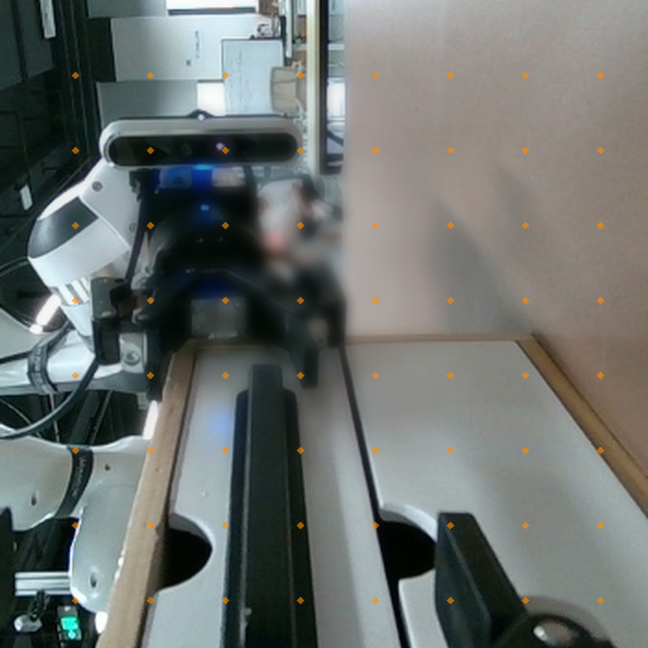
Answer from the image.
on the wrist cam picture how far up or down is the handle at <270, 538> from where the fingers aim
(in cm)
2.5 cm down
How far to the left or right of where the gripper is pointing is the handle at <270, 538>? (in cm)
0.9 cm right
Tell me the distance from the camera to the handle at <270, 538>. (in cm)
roughly 20.7 cm
